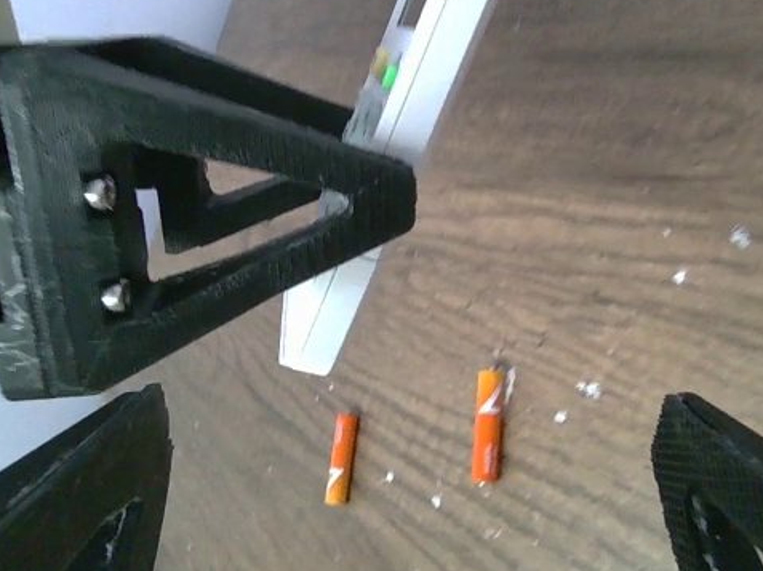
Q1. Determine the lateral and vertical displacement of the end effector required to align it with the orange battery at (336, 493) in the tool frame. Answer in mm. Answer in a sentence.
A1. To line the gripper up with the orange battery at (336, 493) in its own frame, it should move 43 mm to the left and 186 mm down.

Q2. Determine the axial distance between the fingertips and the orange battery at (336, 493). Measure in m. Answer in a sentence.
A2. Along the tool axis, the orange battery at (336, 493) sits beyond the tool tip by 0.145 m.

